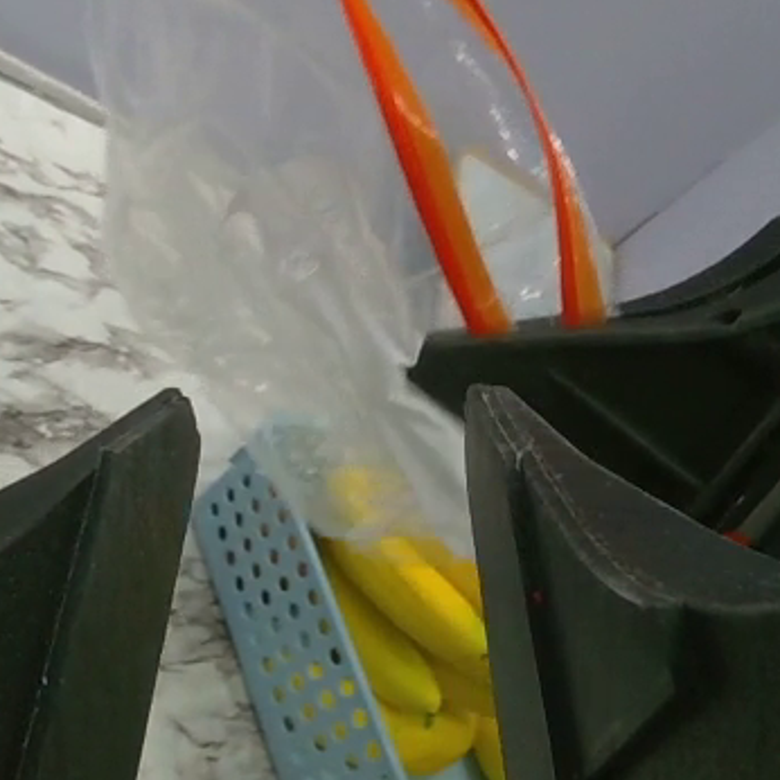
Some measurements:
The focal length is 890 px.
Along the tool's pointing axis, how far past the tip is the light-blue basket @ (334, 763)?
1.4 centimeters.
is the orange strip @ (420, 149) left of the jaws
No.
How far in the gripper's pointing direction does the orange strip @ (420, 149) lie beyond the fingertips?
7.7 centimeters.
